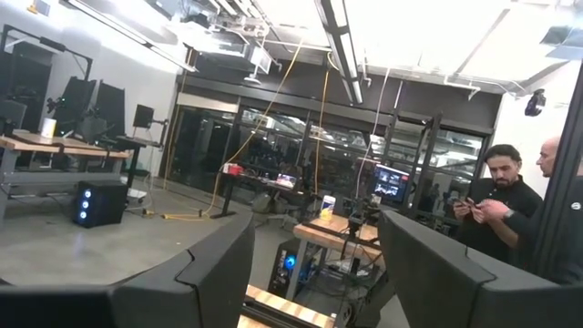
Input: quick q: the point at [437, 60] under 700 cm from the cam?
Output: yes
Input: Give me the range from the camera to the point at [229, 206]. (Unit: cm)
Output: 495 cm
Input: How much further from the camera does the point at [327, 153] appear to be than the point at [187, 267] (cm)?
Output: 478 cm
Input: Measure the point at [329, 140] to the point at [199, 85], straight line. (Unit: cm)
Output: 265 cm
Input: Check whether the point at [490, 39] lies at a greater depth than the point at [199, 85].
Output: no
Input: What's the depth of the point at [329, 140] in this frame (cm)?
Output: 486 cm
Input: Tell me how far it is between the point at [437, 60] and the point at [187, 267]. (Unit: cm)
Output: 453 cm
